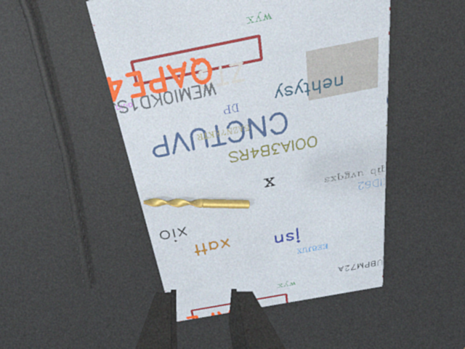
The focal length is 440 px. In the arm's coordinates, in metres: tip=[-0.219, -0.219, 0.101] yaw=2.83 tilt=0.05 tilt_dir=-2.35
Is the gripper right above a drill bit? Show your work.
Drill bit: at (200, 203)
Spot straight below the gripper: (187, 179)
Gap right in the picture ~ 0.007 m
Gap up in the picture ~ -0.014 m
Picture right, in the arm's axes = (cos(yaw), sin(yaw)) = (cos(2.83), sin(2.83)) = (-0.952, 0.307)
Picture up, in the arm's axes = (-sin(yaw), cos(yaw)) = (-0.307, -0.952)
Move = gap right * picture right + gap up * picture up = 0.007 * (-0.952, 0.307) + (-0.014) * (-0.307, -0.952) = (-0.002, 0.015) m
Goal = tip + move = (-0.219, -0.219) + (-0.002, 0.015) = (-0.221, -0.204) m
Length of the move = sqrt((-0.002)**2 + 0.015**2) = 0.015 m
Lined up (within 0.02 m)? 0.015 < 0.02, so yes
